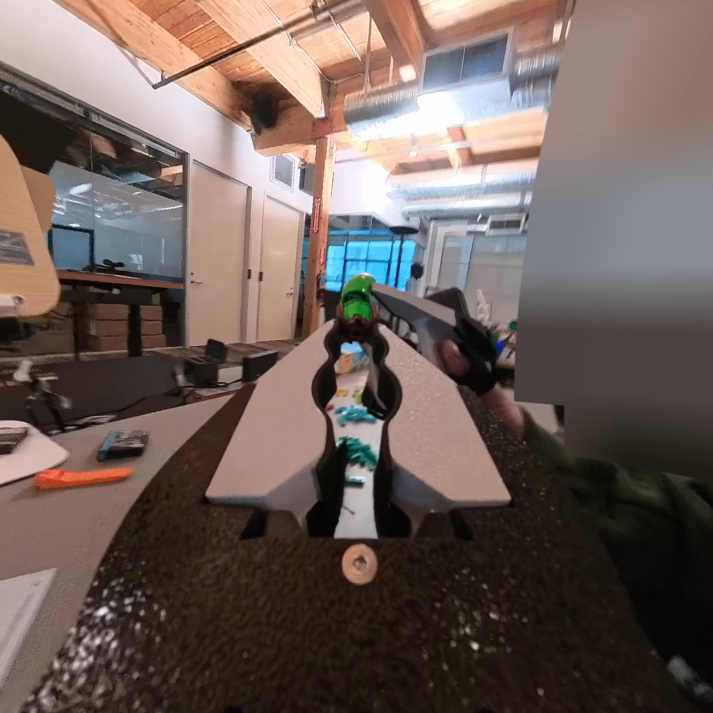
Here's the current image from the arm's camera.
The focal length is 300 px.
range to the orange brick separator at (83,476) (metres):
0.30
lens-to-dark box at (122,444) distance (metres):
0.36
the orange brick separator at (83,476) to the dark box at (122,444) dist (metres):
0.06
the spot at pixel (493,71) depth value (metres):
2.21
